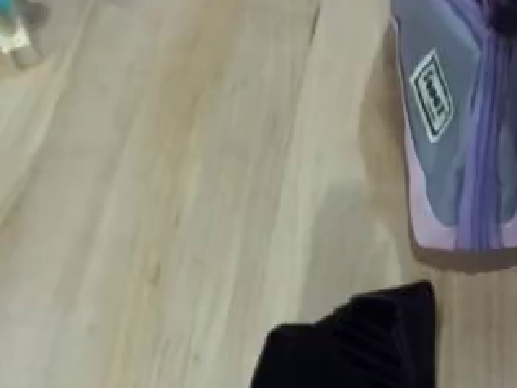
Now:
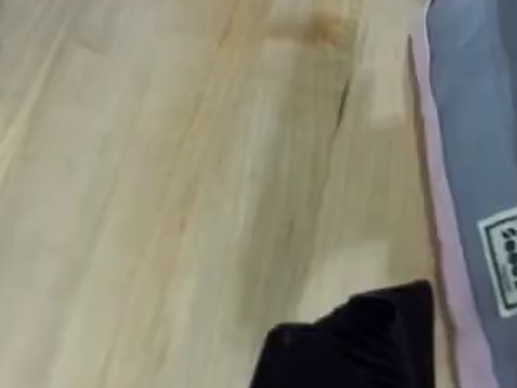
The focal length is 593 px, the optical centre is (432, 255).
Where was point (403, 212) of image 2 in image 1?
[366, 103]
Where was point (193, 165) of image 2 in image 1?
[196, 81]
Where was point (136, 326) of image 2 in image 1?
[157, 201]
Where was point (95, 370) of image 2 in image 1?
[128, 233]
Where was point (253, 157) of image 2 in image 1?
[243, 71]
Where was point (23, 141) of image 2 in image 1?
[69, 75]
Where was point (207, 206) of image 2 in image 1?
[208, 110]
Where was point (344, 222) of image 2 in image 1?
[317, 114]
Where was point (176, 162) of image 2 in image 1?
[184, 80]
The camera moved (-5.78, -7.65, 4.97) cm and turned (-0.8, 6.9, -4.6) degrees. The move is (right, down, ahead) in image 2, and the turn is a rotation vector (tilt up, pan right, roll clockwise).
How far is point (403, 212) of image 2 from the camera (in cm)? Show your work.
Same point in image 1: (366, 103)
Lens distortion: small
With the camera's turn undone = (366, 103) rotated by (0.8, -6.9, 4.6) degrees = (305, 83)
Parallax in y = 83 - 212 = -129 px
Pixels from centre = 83 - 255 = -172 px
Depth = (focal length · move down - pixels from centre · move ahead) / parallax = (593 · (-7.65) - (-172) · 4.97) / (-129) = (-4536.45 - (-854.84)) / (-129) = -3681.61 / (-129) = 28.5 cm
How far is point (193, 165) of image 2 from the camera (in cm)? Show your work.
Same point in image 1: (196, 81)
Lens distortion: small
With the camera's turn undone = (196, 81) rotated by (0.8, -6.9, 4.6) degrees = (124, 39)
Parallax in y = 39 - 165 = -126 px
Pixels from centre = 39 - 255 = -216 px
Depth = (focal length · move down - pixels from centre · move ahead) / parallax = (593 · (-7.65) - (-216) · 4.97) / (-126) = (-4536.45 - (-1073.52)) / (-126) = -3462.93 / (-126) = 27.5 cm
